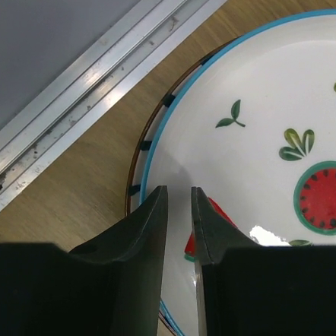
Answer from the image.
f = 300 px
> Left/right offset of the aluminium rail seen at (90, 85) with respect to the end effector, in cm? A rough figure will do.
Left: 5 cm
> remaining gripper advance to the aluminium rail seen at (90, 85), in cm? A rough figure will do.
6 cm
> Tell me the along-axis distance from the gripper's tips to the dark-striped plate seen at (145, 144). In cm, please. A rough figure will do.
2 cm
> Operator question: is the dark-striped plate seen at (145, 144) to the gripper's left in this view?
Yep
